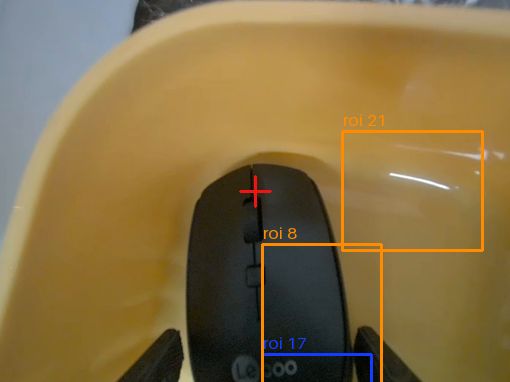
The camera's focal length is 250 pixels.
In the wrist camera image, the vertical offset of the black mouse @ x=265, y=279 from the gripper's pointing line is 3 cm up.
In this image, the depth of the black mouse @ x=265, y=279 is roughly 8 cm.
